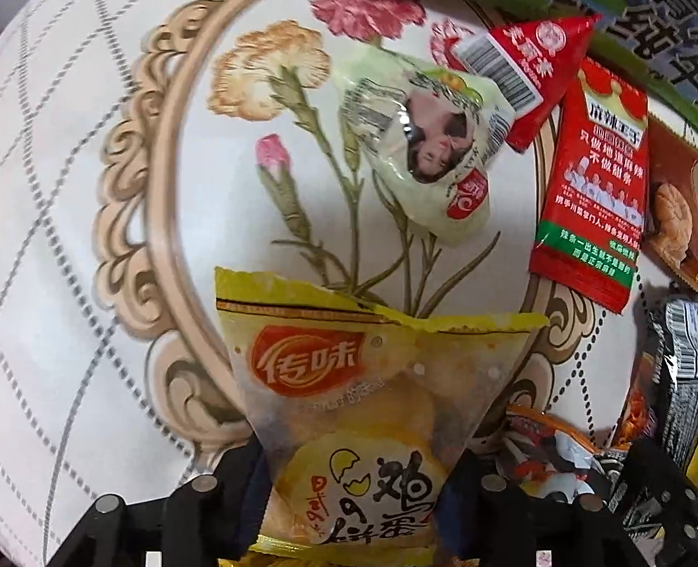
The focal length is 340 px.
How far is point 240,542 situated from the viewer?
5.8 cm

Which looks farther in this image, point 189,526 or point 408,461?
point 408,461

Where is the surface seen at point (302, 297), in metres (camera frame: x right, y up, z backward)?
(-0.010, -0.003, -0.072)

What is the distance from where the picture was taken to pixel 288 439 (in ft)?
0.268

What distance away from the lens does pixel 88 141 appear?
0.260ft

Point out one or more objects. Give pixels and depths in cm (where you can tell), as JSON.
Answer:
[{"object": "floral tablecloth", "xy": [65, 228], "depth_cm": 8.1}, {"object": "yellow egg-cake packet", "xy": [343, 424], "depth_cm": 8.1}, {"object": "pale green packet", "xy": [427, 139]}]

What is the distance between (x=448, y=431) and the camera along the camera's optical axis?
0.078m

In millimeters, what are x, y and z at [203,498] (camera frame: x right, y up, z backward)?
(-35, -50, -64)

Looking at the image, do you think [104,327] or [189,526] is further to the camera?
[104,327]

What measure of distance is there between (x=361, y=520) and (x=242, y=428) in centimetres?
4.6

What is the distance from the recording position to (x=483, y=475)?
77 millimetres

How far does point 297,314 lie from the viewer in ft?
0.239

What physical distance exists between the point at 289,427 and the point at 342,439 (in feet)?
0.046

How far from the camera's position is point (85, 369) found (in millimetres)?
84

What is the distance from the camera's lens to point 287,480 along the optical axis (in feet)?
0.270

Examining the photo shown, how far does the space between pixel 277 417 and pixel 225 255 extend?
4.6 centimetres
